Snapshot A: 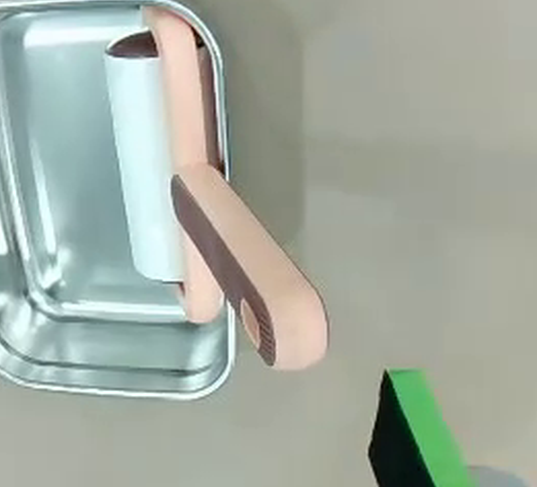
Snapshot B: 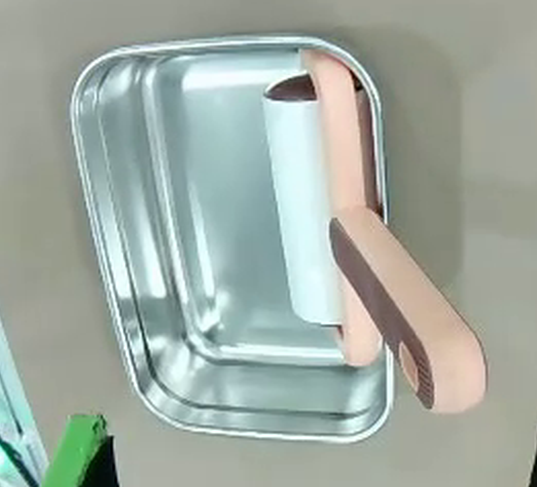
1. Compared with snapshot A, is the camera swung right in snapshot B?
No
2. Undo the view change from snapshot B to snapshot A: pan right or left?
Left
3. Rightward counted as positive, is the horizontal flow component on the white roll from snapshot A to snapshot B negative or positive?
Positive
